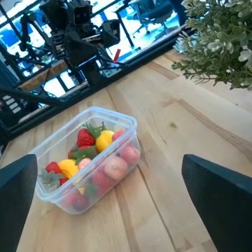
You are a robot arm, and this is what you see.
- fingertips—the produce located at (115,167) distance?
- 214 millimetres
